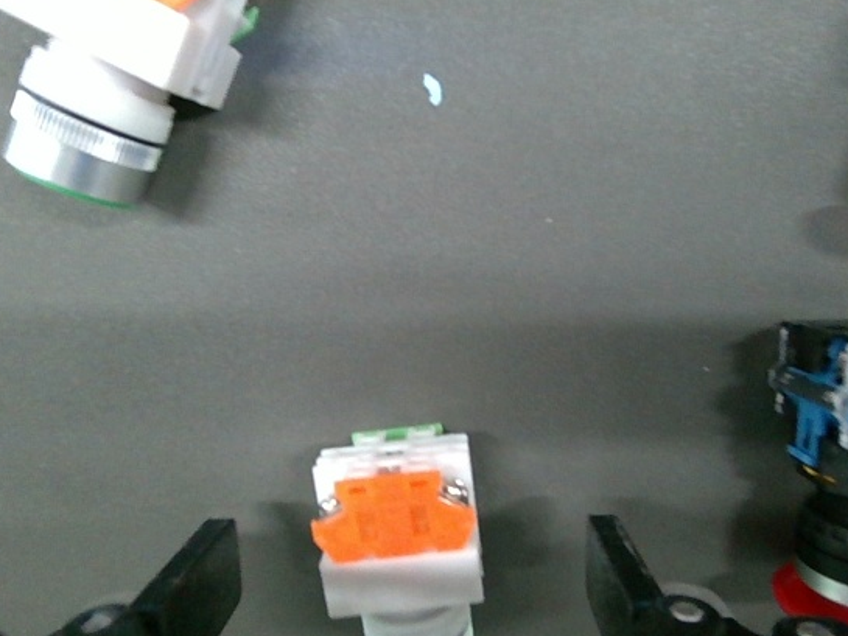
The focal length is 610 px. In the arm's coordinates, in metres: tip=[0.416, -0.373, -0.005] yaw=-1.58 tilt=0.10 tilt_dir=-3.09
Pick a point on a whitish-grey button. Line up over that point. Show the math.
Whitish-grey button: at (399, 549)
Spot straight below the gripper: (414, 557)
Offset right in the image ~ -0.001 m
Offset up in the image ~ 0.017 m
Image right, in the arm's axes = (cos(yaw), sin(yaw)) = (cos(-1.58), sin(-1.58)) = (-0.009, -1.000)
Image up, in the arm's axes = (-sin(yaw), cos(yaw)) = (1.000, -0.009)
Move = offset right * image right + offset up * image up = -0.001 * (-0.009, -1.000) + 0.017 * (1.000, -0.009) = (0.017, 0.001) m
Goal = tip + move = (0.416, -0.373) + (0.017, 0.001) = (0.433, -0.372) m
Length of the move = sqrt(0.017**2 + 0.001**2) = 0.017 m
Lined up to begin with (within 0.02 m)? 0.017 < 0.02, so yes
